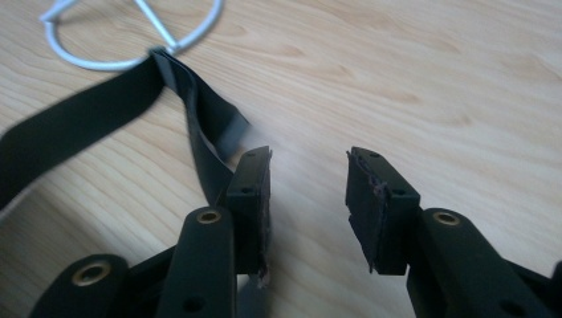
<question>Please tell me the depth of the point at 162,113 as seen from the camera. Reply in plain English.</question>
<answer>Somewhere near 185 millimetres.</answer>
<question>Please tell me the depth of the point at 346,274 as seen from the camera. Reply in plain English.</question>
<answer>Somewhere near 139 millimetres.</answer>
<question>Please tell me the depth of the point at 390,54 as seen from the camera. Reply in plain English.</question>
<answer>Somewhere near 205 millimetres.</answer>
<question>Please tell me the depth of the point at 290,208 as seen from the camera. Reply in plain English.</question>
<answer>Somewhere near 156 millimetres.</answer>
